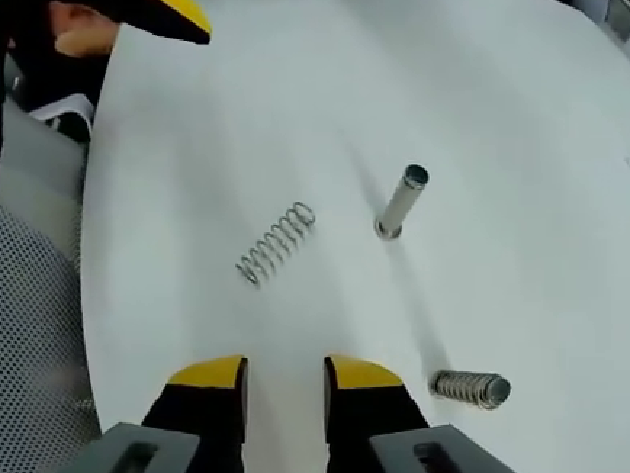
> Please verify whether the lens is less than 30 cm from the spring located at (276, 243). (yes/no)
Yes.
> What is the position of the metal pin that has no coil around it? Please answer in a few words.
Standing upright
> Report the depth difference of the spot at pixel (106, 137) with respect to the spot at pixel (267, 362). I need it in cm. Number only.
5.9
> Depth to the spot at pixel (112, 422), please. I need it in cm. Number only.
12.9
> How far would I have to move to get from the spring located at (276, 243) to the spot at pixel (106, 137) in a straight line? I need it in cm. Number only.
18.1
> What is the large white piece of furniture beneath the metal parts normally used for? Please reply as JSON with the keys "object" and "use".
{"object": "table", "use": "supporting items at a convenient height for work or dining"}
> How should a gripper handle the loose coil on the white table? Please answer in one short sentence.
It should grip the coil lightly across its sides so that the wire is not bent.
